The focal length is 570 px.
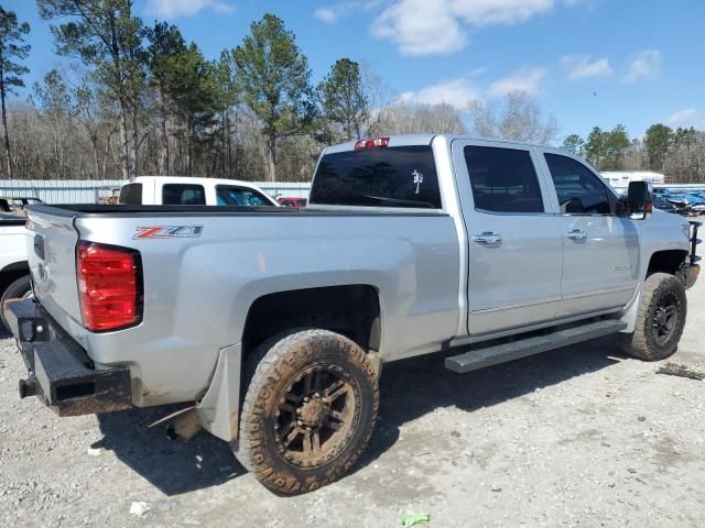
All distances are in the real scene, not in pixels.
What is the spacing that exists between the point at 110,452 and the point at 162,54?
33347 mm

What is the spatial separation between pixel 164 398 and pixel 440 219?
2000 millimetres

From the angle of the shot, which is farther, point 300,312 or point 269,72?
point 269,72

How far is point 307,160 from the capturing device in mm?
50562

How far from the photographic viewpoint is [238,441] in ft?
9.87

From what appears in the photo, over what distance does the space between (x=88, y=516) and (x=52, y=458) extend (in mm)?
819

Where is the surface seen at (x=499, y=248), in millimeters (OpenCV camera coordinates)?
(1026, -111, 3994)

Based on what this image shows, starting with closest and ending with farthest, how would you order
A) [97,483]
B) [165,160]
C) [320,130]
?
1. [97,483]
2. [320,130]
3. [165,160]

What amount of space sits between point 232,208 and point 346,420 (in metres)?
1.81

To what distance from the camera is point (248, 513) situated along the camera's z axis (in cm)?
304

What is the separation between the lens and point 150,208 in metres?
3.93

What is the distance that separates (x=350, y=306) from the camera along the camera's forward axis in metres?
3.67

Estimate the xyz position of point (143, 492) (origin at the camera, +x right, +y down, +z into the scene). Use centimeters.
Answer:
(-118, 129, 324)

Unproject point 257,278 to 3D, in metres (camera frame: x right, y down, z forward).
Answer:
(-0.48, 0.07, 2.88)

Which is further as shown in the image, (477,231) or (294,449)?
(477,231)

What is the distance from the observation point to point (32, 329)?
322 cm

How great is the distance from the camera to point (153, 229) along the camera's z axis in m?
2.62

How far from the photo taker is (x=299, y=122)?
39719mm

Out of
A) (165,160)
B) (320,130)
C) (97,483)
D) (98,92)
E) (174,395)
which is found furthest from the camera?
(165,160)

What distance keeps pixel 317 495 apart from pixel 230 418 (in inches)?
28.8

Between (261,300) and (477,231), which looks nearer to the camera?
(261,300)

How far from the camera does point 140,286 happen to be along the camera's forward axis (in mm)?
2592

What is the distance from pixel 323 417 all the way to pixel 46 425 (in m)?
2.20
